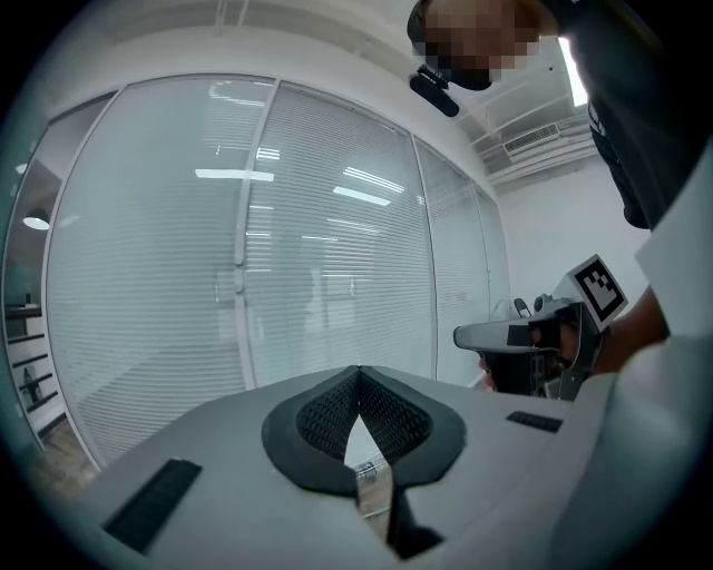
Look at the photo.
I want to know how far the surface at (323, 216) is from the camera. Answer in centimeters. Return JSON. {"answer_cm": 74.5}
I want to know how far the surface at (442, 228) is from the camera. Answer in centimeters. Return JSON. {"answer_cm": 122.9}
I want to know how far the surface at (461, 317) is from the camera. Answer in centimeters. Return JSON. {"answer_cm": 130.3}
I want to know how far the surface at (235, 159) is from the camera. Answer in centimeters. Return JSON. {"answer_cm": 53.4}
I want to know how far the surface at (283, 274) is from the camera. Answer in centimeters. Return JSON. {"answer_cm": 64.4}
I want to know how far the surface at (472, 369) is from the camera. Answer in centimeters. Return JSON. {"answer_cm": 142.7}
